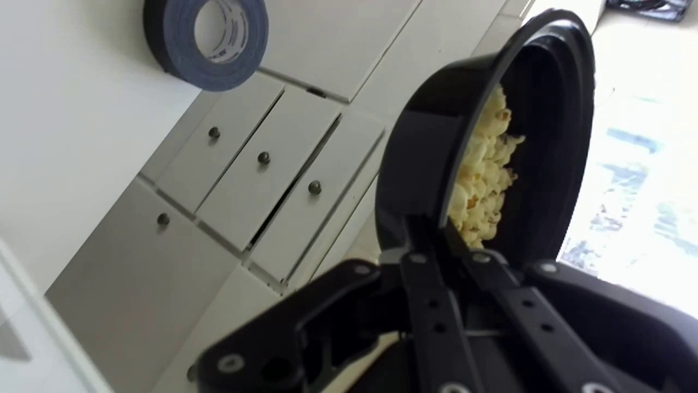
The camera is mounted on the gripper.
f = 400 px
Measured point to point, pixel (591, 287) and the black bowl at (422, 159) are 7.9 cm apart.
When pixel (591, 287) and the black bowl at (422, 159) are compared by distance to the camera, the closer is pixel (591, 287).
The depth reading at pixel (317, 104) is 96.1 cm.
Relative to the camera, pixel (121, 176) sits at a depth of 52.9 cm.
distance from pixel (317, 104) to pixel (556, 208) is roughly 76.1 cm
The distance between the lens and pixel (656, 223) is 160.7 cm.
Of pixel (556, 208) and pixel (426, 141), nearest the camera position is pixel (426, 141).
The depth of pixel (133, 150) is 52.6 cm.
